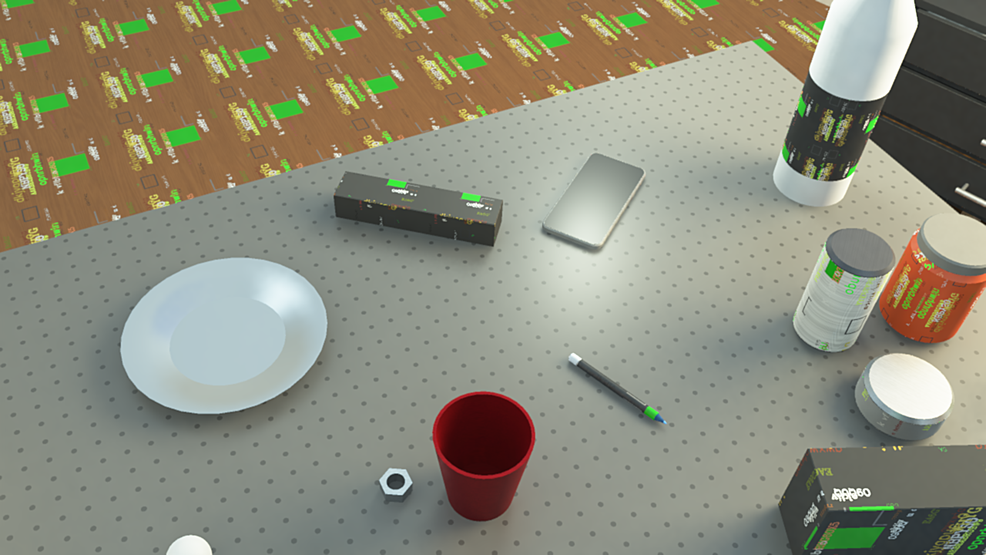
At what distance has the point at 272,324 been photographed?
3.138 feet

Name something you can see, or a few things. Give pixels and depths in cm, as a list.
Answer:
- pen (615,388): 91.6 cm
- cup (482,449): 84.5 cm

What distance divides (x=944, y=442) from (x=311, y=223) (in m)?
0.697

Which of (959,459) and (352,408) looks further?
(352,408)

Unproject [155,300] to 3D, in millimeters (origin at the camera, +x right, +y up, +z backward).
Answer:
(-345, -23, -956)

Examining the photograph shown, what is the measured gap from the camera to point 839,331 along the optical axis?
0.939 m

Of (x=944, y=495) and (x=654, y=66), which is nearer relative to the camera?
(x=944, y=495)

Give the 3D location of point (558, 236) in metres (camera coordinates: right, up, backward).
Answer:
(0.074, 0.047, -1.065)

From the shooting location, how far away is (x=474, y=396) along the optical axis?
0.800 meters

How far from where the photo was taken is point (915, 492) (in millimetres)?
752

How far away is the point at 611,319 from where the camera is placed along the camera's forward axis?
0.986 m

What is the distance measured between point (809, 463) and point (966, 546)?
16.2 centimetres

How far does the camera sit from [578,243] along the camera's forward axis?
3.472ft

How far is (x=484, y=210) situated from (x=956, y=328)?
51.0 centimetres

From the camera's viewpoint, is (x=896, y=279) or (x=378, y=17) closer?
(x=896, y=279)

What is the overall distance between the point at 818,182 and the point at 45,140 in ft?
6.720

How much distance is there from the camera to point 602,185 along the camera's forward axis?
1118 millimetres

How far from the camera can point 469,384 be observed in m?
0.922
